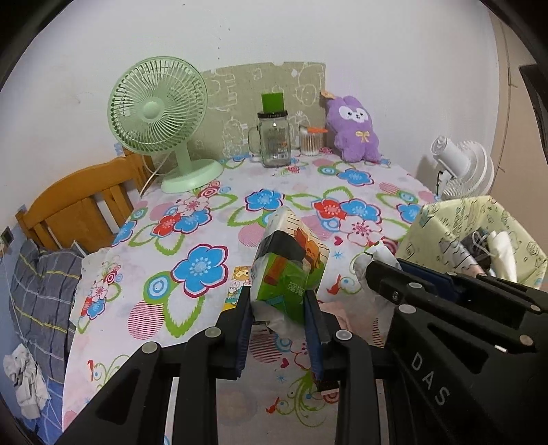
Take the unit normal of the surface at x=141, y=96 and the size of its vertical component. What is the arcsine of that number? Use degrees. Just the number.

5

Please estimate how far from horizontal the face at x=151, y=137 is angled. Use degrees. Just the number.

74

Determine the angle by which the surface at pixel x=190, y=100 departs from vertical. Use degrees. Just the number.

7

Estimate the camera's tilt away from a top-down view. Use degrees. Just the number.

53

